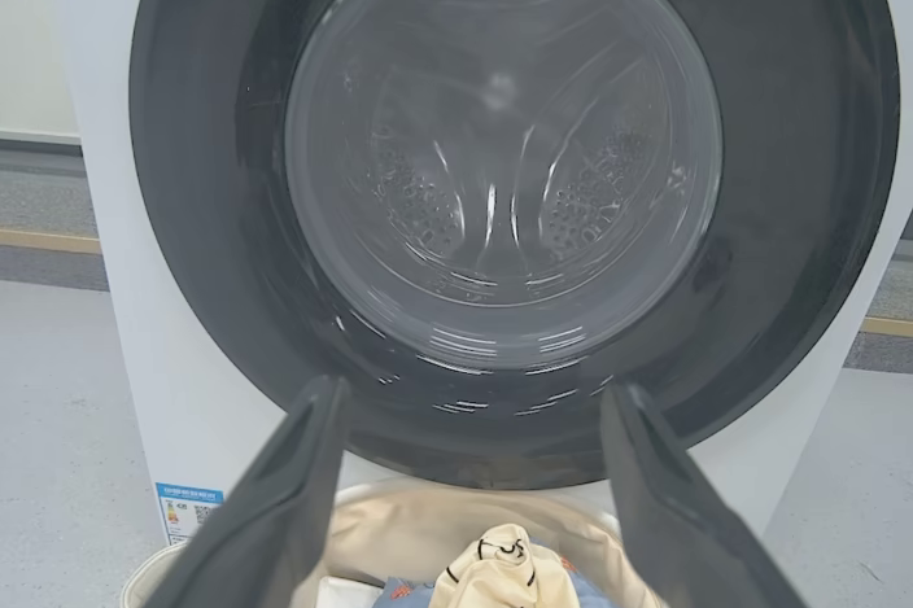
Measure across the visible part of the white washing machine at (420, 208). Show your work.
Real size ≈ 61.6 cm
Opposite edges: (95, 208), (911, 208)
Size in the image = 911 − 95 = 816 px
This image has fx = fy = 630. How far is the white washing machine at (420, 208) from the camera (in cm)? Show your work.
Depth = focal length × real size / size in the image = 630 × 61.6 / 816 = 47.6 cm
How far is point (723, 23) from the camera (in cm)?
37.0
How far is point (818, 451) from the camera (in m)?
1.023
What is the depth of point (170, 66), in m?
0.396
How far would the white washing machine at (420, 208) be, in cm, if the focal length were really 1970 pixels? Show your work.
Depth = focal length × real size / size in the image = 1970 × 61.6 / 816 = 148.7 cm
